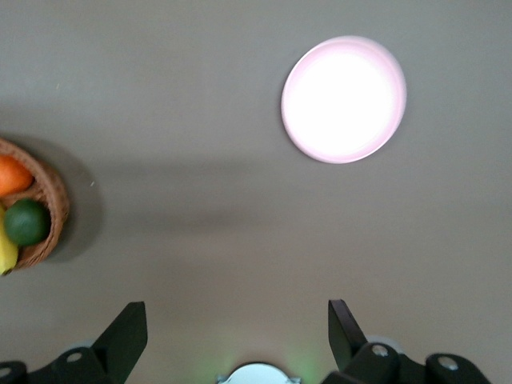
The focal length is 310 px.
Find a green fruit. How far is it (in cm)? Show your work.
Pixel: (27, 222)
Opposite edges: (27, 198), (27, 245)
Span in pixels = 245 - 198 = 47 px
True span ≈ 8.2 cm
Distance from the camera = focal length × true span / span in pixels = 310 × 8.2 / 47 = 54.1 cm
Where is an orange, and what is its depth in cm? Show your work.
Pixel: (17, 178)
Opposite edges: (16, 160), (16, 192)
Span in pixels = 192 - 160 = 32 px
True span ≈ 5.4 cm
Distance from the camera = focal length × true span / span in pixels = 310 × 5.4 / 32 = 52.3 cm
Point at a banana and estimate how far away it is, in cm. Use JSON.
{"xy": [8, 247], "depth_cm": 53.7}
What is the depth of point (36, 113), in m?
0.55
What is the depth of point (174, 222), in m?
0.59
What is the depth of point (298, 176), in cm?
56.1
